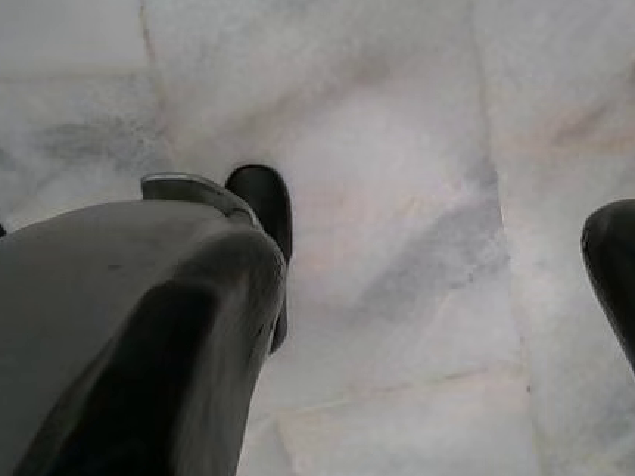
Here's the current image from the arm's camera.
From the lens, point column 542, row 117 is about 61 cm away.
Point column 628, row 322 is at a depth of 9 cm.
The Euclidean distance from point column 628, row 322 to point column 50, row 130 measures 63 cm.
